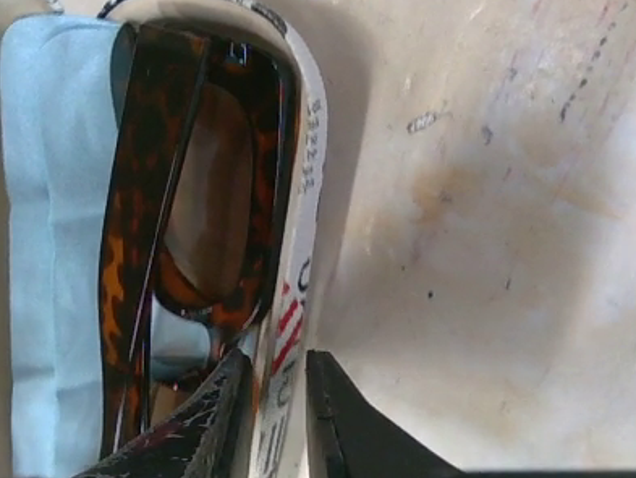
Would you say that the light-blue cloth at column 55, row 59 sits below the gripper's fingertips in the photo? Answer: no
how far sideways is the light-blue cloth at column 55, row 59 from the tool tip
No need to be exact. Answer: left by 4 centimetres
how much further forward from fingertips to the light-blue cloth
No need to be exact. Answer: about 3 centimetres
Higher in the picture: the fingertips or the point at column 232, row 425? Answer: the fingertips
